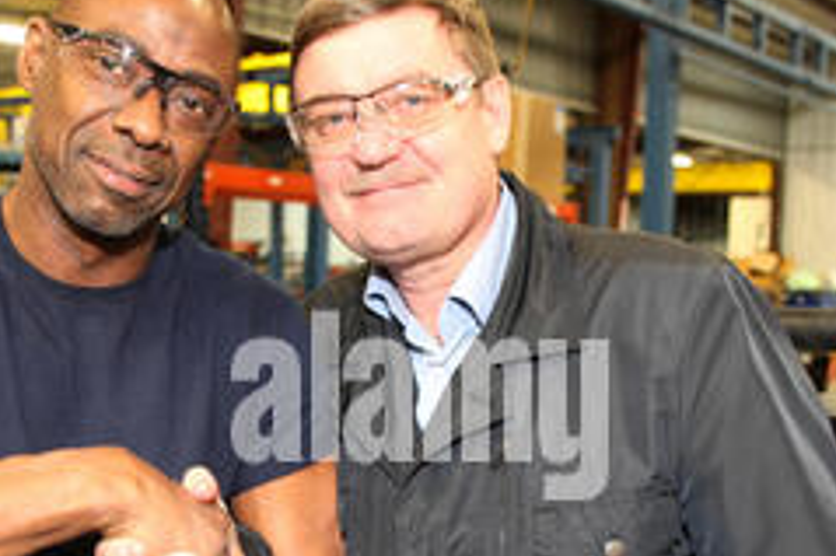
What's the camera's distance to the cardboard box at (536, 145)? Give it in centimeters.
372.1
At what distance from the camera does the eyeglasses at (383, 106) appear? Give it in centimeters.
112.6
Where along the depth axis is the spot at pixel (484, 533), counting from the camera? Give it in centimeters.
104.6
Compute the norm of the vector from the eyeglasses at (383, 106) to the cardboard box at (536, 145). Give it in centimeters.
267.2
depth from camera for the spot at pixel (117, 501)
Give it in centimeters.
90.6
Quick one: depth of the spot at pixel (823, 529)? Give it in centimeters.
98.8
